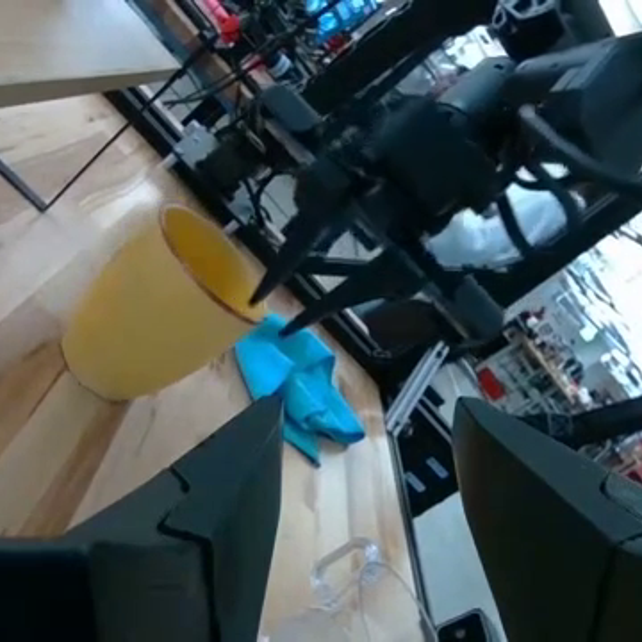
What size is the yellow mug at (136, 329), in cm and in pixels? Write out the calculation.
Real span ≈ 12.2 cm
Edge pixels: (79, 380), (233, 245)
Apparent span = √((233 − 79)² + (380 − 245)²) = 205 px
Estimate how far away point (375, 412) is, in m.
0.760
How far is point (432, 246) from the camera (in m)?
0.326
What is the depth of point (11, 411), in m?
0.290
